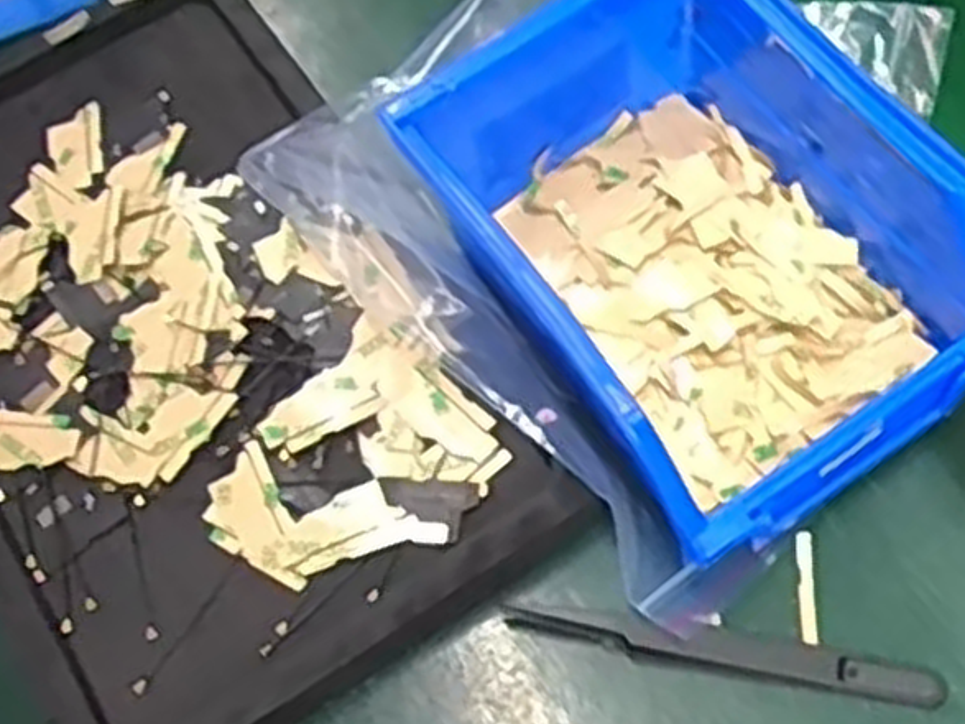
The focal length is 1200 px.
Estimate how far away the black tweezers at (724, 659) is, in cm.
31.0
